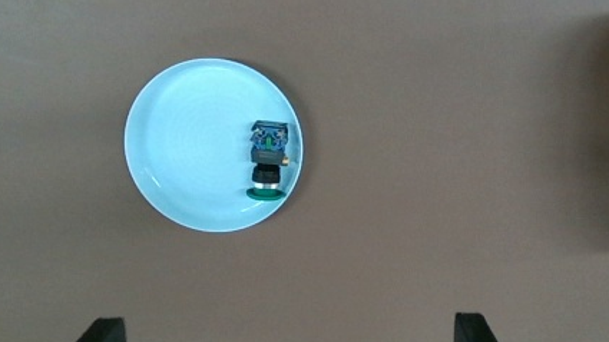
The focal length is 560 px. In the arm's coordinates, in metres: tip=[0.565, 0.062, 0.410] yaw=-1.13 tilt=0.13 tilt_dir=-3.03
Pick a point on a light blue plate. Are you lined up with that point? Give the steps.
Light blue plate: pixel (191, 119)
Where the gripper would land: (335, 92)
Gap right in the image ≈ -0.149 m
Gap up in the image ≈ -0.026 m
Image right, in the arm's axes = (cos(yaw), sin(yaw)) = (cos(-1.13), sin(-1.13)) = (0.427, -0.904)
Image up, in the arm's axes = (-sin(yaw), cos(yaw)) = (0.904, 0.427)
Move = gap right * image right + gap up * image up = -0.149 * (0.427, -0.904) + (-0.026) * (0.904, 0.427) = (-0.087, 0.124) m
Target = tip + move = (0.565, 0.062) + (-0.087, 0.124) = (0.478, 0.186) m
Distance to move = sqrt((-0.087)^2 + 0.124^2) = 0.151 m
Lined up (within 0.02 m)? 0.151 >= 0.02, so no
